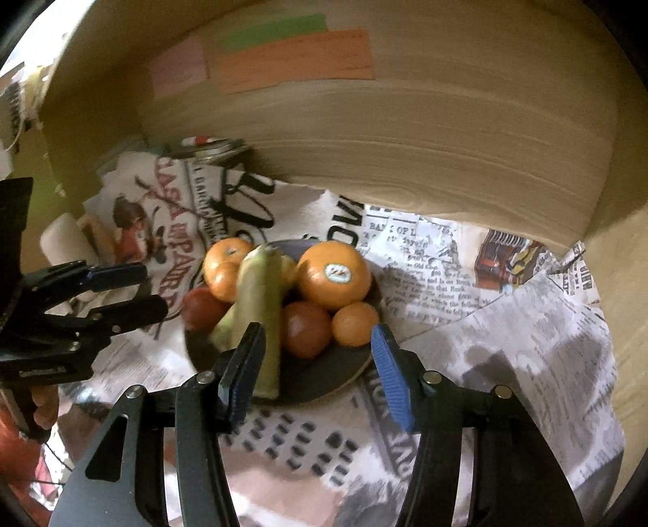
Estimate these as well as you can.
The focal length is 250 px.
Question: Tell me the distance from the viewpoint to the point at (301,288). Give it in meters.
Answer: 0.214 m

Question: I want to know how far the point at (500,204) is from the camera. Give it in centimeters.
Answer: 24.0 cm

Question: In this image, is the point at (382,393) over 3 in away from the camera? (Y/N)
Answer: Y

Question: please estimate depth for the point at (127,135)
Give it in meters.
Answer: 0.342 m

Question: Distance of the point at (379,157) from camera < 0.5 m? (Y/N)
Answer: Y

